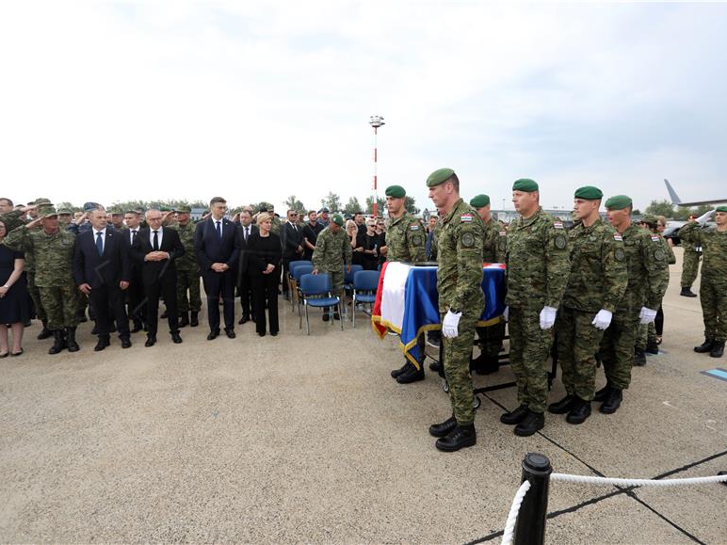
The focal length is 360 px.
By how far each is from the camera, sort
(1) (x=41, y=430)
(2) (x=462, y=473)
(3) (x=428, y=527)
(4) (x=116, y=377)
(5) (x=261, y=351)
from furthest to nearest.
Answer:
(5) (x=261, y=351), (4) (x=116, y=377), (1) (x=41, y=430), (2) (x=462, y=473), (3) (x=428, y=527)

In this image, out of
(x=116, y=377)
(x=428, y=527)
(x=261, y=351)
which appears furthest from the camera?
(x=261, y=351)

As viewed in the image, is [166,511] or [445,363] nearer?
[166,511]

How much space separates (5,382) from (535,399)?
5.54m

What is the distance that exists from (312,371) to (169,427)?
63.1 inches

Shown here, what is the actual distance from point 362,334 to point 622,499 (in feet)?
12.8

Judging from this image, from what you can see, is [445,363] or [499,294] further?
[499,294]

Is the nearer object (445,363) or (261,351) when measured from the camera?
(445,363)

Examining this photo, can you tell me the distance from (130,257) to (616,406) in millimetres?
6354

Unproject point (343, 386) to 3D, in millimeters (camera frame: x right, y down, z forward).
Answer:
(-220, 1234, 3929)

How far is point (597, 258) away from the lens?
3238 mm

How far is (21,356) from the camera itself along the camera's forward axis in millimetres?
4870

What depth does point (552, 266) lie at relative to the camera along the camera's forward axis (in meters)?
2.90

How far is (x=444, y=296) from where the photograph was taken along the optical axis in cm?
290

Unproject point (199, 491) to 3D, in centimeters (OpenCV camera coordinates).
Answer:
(-108, 144, 238)

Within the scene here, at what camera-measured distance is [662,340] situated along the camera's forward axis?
5540mm

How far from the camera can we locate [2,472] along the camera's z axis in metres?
2.62

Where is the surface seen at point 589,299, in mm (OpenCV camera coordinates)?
(1995, 241, 3217)

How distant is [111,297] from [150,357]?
1.18m

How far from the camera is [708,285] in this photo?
5.01 metres

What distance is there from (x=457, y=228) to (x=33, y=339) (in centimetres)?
660

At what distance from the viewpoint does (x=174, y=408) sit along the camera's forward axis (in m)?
3.46

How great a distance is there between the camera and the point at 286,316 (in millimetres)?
6933
